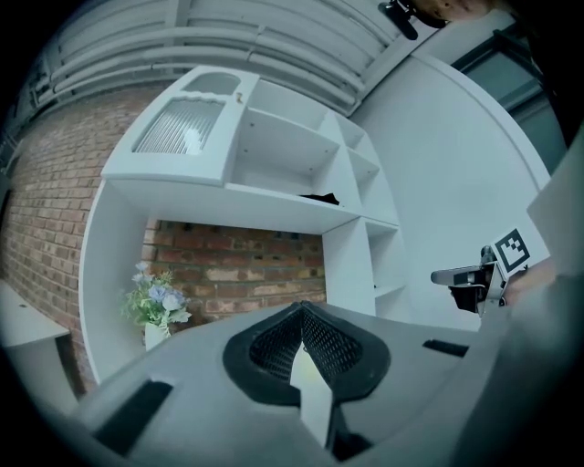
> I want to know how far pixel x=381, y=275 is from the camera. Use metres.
0.576 metres.
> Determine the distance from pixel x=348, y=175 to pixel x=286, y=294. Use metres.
0.526 metres.
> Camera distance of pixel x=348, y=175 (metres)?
0.465 metres.
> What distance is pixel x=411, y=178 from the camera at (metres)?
0.707 metres.
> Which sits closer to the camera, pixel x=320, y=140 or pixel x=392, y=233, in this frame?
Pixel x=320, y=140.
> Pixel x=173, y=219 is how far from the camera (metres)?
0.364 metres.
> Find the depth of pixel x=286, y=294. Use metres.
0.547 metres.
